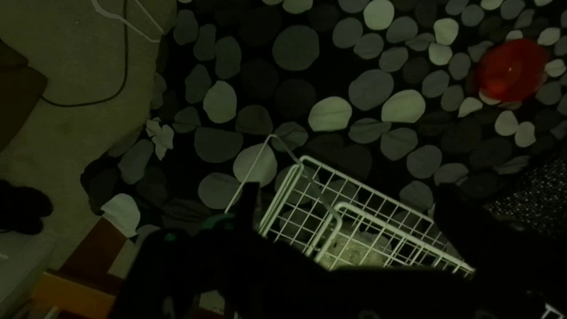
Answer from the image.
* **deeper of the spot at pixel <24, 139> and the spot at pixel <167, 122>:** The spot at pixel <24, 139>
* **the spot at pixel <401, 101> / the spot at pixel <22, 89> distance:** 47.5 inches
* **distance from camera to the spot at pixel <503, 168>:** 29.0 inches
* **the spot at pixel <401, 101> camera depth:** 25.3 inches
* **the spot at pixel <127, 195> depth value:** 28.4 inches
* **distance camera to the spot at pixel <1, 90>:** 39.6 inches
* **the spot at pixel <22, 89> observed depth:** 43.0 inches
